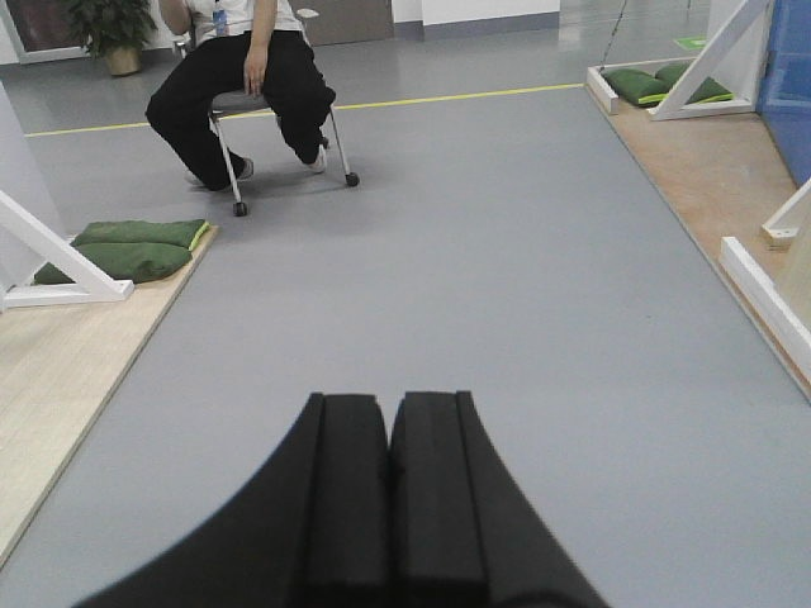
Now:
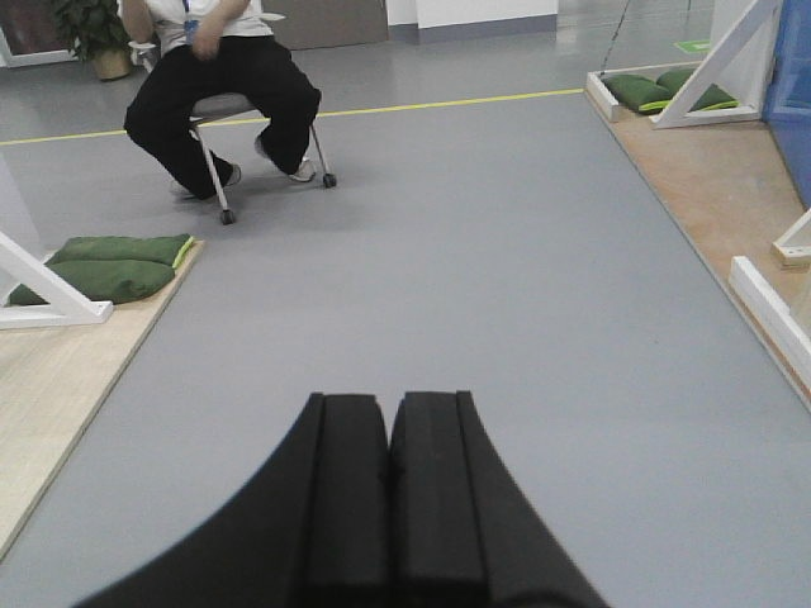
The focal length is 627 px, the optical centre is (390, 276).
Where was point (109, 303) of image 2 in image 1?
[130, 282]
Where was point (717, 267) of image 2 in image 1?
[708, 248]
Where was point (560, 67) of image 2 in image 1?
[562, 63]
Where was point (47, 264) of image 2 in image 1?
[71, 244]
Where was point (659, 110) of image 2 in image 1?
[657, 103]
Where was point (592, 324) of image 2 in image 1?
[588, 300]
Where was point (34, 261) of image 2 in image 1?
[60, 241]
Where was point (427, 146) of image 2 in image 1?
[432, 138]
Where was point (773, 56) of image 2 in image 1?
[767, 50]
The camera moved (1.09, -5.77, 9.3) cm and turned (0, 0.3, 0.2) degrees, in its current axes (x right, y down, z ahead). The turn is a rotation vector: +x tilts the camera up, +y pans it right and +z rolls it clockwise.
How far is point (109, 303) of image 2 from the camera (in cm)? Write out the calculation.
Match in image 1: (130, 282)
Lens distortion: small
With the camera's turn undone = (130, 282) rotated by (0, -0.3, -0.2) degrees = (126, 283)
Parallax in y = 283 - 303 = -20 px
Pixels from centre = 283 - 276 = 7 px
Depth = (focal length × move down - pixels from centre × move ahead) / parallax = (627 × (-5.77) - 7 × 9.3) / (-20) = (-3617.79 - 65.1) / (-20) = -3682.89 / (-20) = 184.1 cm
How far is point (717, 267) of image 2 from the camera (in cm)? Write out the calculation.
Match in image 1: (708, 248)
Lens distortion: small
With the camera's turn undone = (708, 248) rotated by (0, -0.3, -0.2) degrees = (704, 247)
Parallax in y = 247 - 267 = -20 px
Pixels from centre = 247 - 276 = -29 px
Depth = (focal length × move down - pixels from centre × move ahead) / parallax = (627 × (-5.77) - (-29) × 9.3) / (-20) = (-3617.79 - (-269.7)) / (-20) = -3348.09 / (-20) = 167.4 cm
